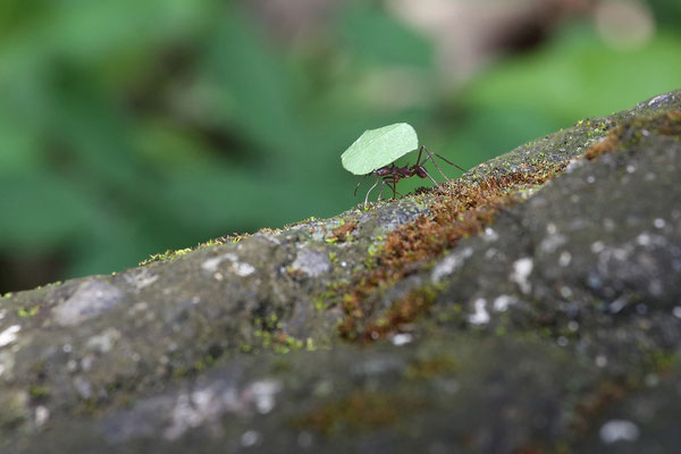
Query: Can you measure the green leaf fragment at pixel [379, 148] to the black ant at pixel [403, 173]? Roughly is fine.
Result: 18 mm
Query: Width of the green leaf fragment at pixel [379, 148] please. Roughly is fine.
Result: 6 mm
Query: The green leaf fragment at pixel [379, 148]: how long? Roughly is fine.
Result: 13 mm
